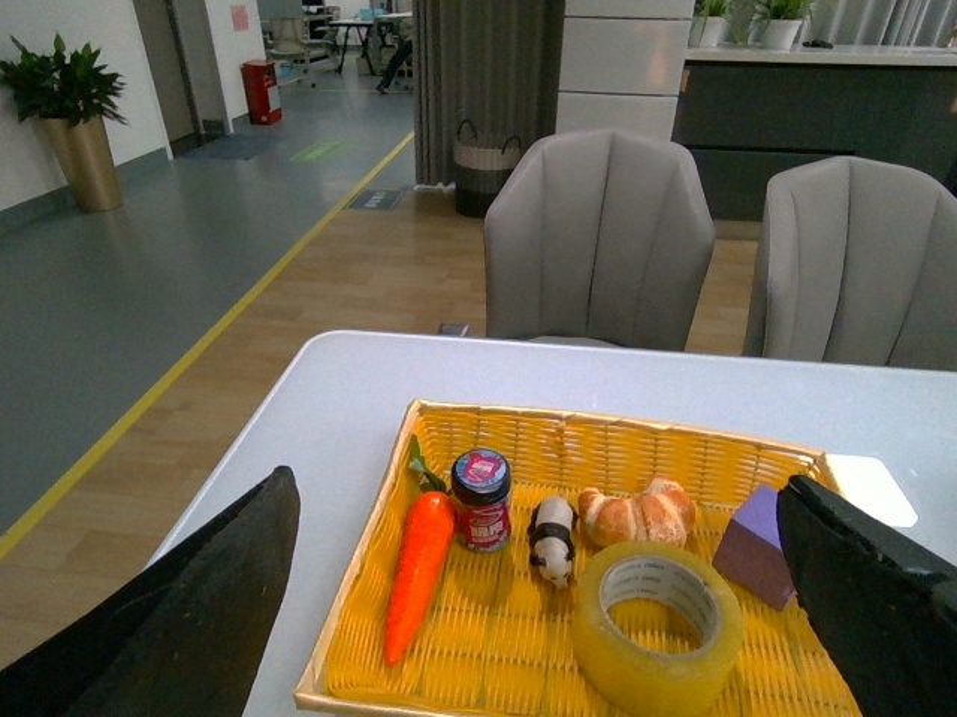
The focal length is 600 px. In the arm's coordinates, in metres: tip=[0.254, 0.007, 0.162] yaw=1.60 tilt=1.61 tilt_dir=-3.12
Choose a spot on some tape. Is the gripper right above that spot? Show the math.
Tape: pixel (658, 629)
Spot straight below the gripper: below the image
Error right in the image ≈ 0.138 m
Error up in the image ≈ 0.221 m
Image right, in the arm's axes = (cos(yaw), sin(yaw)) = (cos(1.60), sin(1.60)) = (-0.029, 1.000)
Image up, in the arm's axes = (-sin(yaw), cos(yaw)) = (-1.000, -0.029)
Move = error right * image right + error up * image up = 0.138 * (-0.029, 1.000) + 0.221 * (-1.000, -0.029) = (-0.225, 0.132) m
Goal = tip + move = (0.254, 0.007) + (-0.225, 0.132) = (0.029, 0.139) m
Distance to move = sqrt((-0.225)^2 + 0.132^2) = 0.261 m
Lined up (within 0.02 m)? 0.261 >= 0.02, so no
